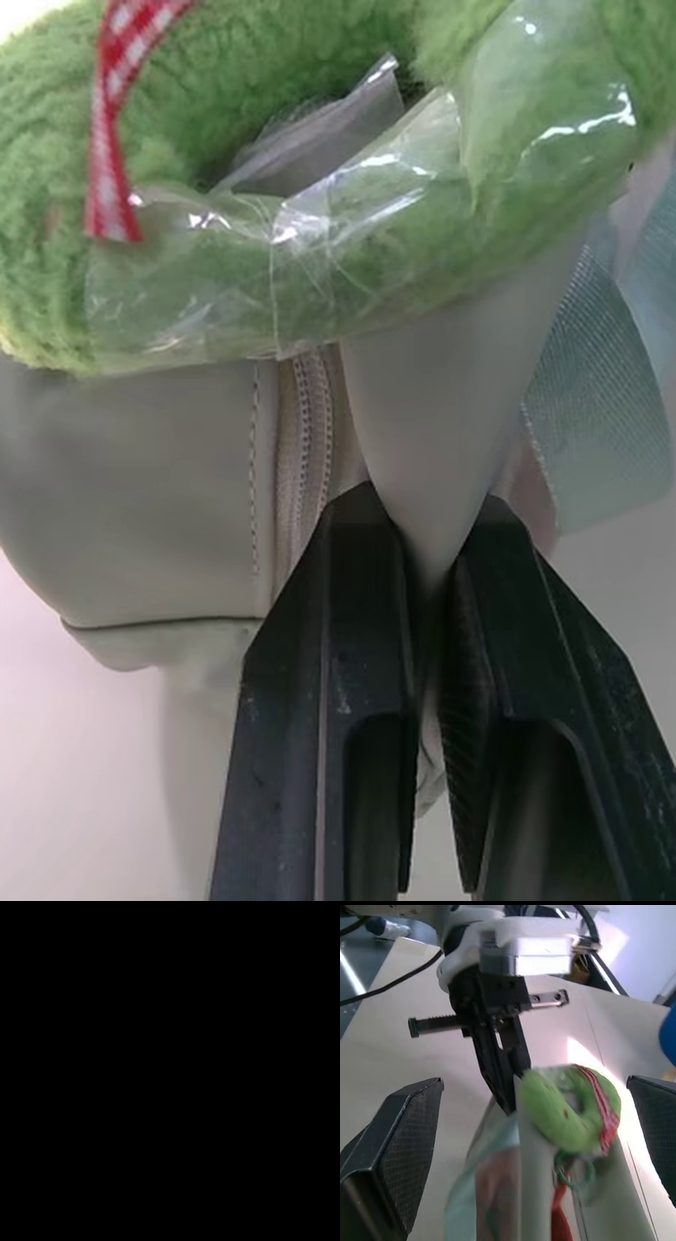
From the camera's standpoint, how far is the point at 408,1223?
0.068 metres

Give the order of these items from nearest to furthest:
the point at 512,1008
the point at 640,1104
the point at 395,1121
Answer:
the point at 395,1121 < the point at 640,1104 < the point at 512,1008

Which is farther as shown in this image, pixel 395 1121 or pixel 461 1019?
pixel 461 1019

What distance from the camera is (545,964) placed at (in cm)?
12.4

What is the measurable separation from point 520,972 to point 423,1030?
3.40 inches

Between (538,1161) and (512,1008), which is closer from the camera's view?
(538,1161)

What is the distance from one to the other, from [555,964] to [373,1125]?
10.2cm

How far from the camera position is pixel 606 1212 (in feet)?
0.341

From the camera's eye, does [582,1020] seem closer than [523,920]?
No

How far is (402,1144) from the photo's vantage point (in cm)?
6.7

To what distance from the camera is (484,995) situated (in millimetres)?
170

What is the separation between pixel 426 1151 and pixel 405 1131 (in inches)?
0.71

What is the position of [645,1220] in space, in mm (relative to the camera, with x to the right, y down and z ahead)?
(49, 53, 98)

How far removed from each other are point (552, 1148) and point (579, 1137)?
1.1cm

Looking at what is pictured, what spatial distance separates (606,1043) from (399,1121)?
0.496 metres

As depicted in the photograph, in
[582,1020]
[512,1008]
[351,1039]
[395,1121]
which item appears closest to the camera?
[395,1121]

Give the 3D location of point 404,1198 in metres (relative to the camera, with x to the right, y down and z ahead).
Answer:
(-0.025, 0.030, 0.066)

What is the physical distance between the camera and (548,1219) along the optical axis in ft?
0.318

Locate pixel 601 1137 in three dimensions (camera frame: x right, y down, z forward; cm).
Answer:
(3.7, 2.5, 10.8)

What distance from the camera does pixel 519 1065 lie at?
0.593 feet

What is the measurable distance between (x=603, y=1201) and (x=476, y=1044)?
12.1 centimetres

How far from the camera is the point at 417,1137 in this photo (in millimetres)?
76

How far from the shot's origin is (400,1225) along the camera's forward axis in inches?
2.58
